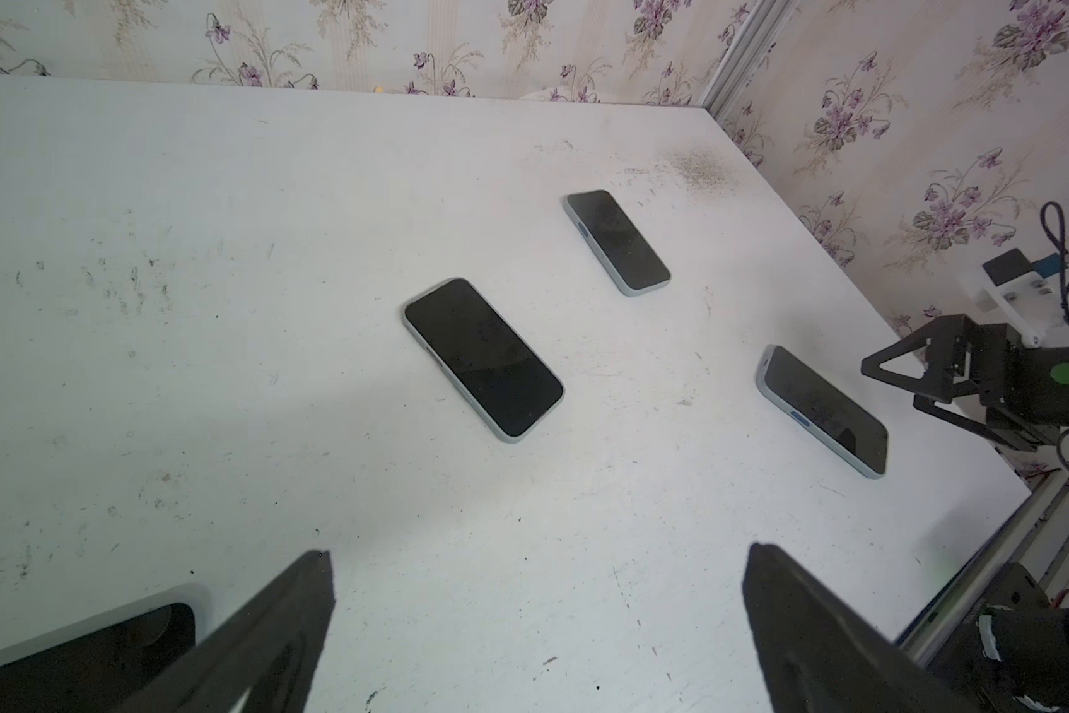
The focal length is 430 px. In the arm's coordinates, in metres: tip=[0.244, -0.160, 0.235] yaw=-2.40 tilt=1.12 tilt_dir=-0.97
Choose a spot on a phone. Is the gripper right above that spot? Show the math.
Phone: at (506, 383)
Going straight down, the gripper lands at: (440, 634)
Error right in the image ≈ 0.033 m
Error up in the image ≈ 0.166 m
Image right, in the arm's axes = (cos(yaw), sin(yaw)) = (cos(-2.40), sin(-2.40)) = (-0.737, -0.675)
Image up, in the arm's axes = (-sin(yaw), cos(yaw)) = (0.675, -0.737)
Move = error right · image right + error up · image up = 0.033 · (-0.737, -0.675) + 0.166 · (0.675, -0.737) = (0.088, -0.145) m
New position = tip + move = (0.244, -0.160) + (0.088, -0.145) = (0.332, -0.305) m
Distance to move = √(0.088² + (-0.145)²) = 0.170 m
Lined up (within 0.02 m)? 0.170 ≥ 0.02, so no
